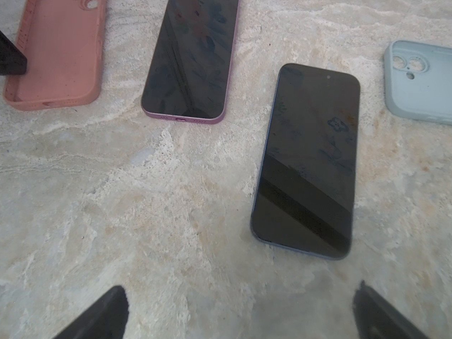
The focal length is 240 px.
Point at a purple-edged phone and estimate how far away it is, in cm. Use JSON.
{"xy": [186, 84], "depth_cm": 20.7}
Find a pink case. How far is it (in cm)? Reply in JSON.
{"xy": [60, 34], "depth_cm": 23.1}
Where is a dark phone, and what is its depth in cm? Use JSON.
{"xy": [303, 209], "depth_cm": 17.2}
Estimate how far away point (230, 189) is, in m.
0.184
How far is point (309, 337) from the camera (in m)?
0.151
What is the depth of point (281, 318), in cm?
15.5
